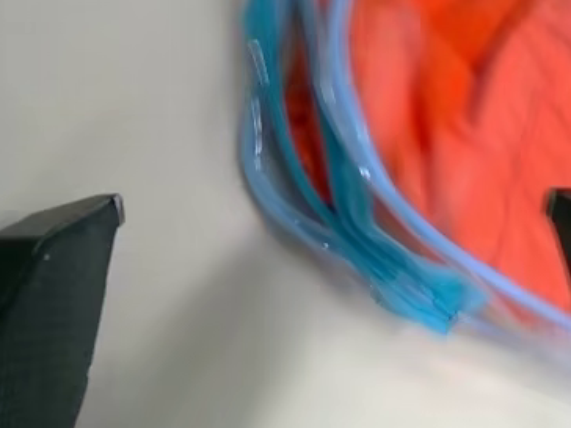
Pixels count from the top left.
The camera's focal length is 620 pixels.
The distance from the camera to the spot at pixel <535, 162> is 17.6 centimeters.
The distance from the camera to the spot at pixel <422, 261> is 14.4 centimeters.
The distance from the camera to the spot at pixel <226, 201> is 15.3 centimeters.
